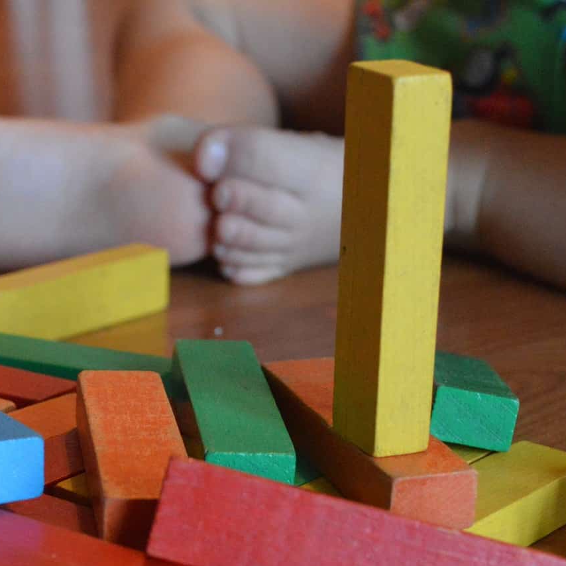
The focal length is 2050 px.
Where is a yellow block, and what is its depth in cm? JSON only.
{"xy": [392, 256], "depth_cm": 49.0}
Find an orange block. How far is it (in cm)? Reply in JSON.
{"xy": [361, 471], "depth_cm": 50.8}
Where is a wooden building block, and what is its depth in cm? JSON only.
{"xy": [362, 559], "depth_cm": 45.9}
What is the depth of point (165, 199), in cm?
77.4
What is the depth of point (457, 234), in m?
0.804
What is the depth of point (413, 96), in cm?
47.8
